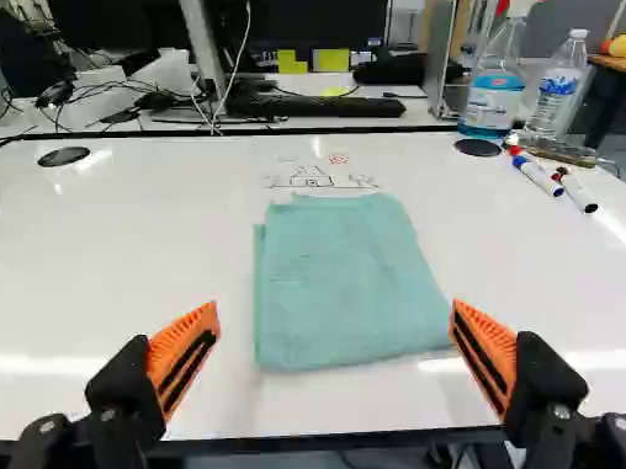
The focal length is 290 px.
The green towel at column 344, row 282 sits 30.2 centimeters from the camera.
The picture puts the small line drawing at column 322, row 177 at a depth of 51.2 centimeters.
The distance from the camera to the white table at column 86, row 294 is 31.2 centimeters.
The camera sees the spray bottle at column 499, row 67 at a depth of 55.7 centimeters.
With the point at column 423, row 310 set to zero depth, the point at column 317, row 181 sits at 23.1 centimeters.
